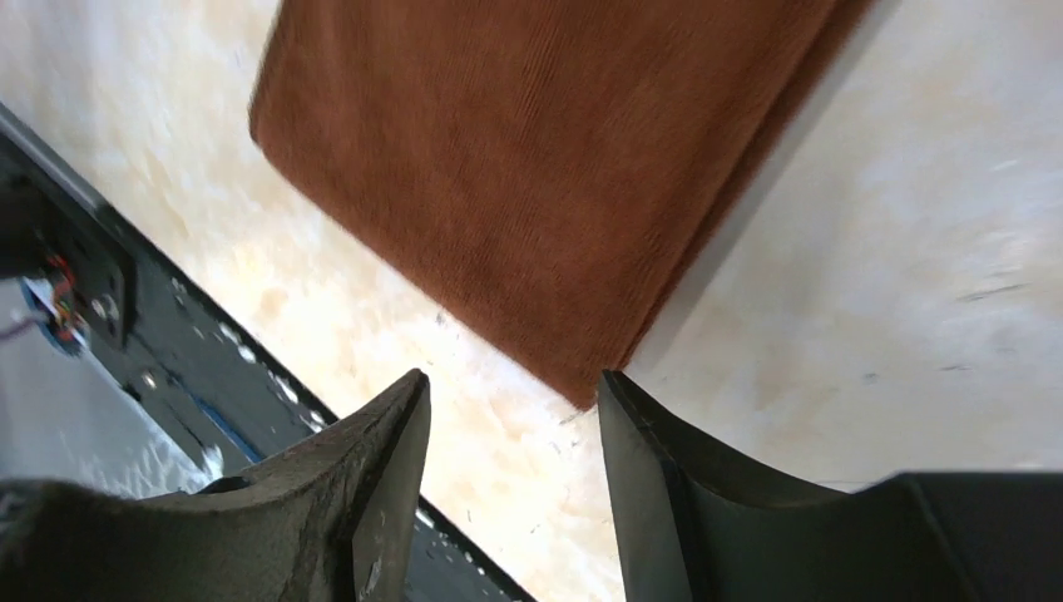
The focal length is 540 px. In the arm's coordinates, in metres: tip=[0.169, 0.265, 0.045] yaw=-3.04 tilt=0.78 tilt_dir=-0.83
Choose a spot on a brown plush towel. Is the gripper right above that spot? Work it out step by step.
Brown plush towel: pixel (525, 138)
Going straight down, the gripper lands at: (571, 344)
Offset right in the picture ~ -0.015 m
Offset up in the picture ~ 0.064 m
Picture right, in the arm's axes = (cos(yaw), sin(yaw)) = (cos(-3.04), sin(-3.04)) = (-0.995, -0.101)
Picture up, in the arm's axes = (-sin(yaw), cos(yaw)) = (0.101, -0.995)
Move = offset right * picture right + offset up * picture up = -0.015 * (-0.995, -0.101) + 0.064 * (0.101, -0.995) = (0.021, -0.062) m
Goal = tip + move = (0.169, 0.265) + (0.021, -0.062) = (0.190, 0.203) m
Distance to move = sqrt(0.021**2 + (-0.062)**2) = 0.065 m
Lined up (within 0.02 m)? 0.065 >= 0.02, so no
